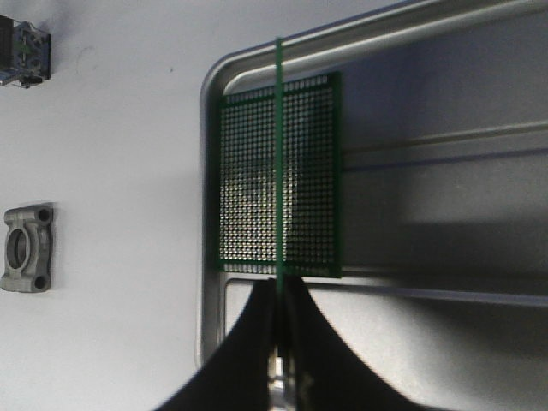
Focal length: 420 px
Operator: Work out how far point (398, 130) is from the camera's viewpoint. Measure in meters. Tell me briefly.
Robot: Point (398, 130) is at a depth of 0.152 m.
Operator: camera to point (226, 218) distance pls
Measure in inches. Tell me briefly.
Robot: Point (226, 218) has a depth from the camera of 7.5 in.
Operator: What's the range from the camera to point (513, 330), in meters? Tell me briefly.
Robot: The distance between the lens and point (513, 330) is 0.128 m.
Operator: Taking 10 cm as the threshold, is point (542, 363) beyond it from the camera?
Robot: Yes.
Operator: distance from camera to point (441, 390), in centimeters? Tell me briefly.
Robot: The depth of point (441, 390) is 13.8 cm.
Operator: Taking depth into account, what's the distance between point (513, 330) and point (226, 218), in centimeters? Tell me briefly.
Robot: Straight-line distance, point (513, 330) to point (226, 218): 11.6 cm.
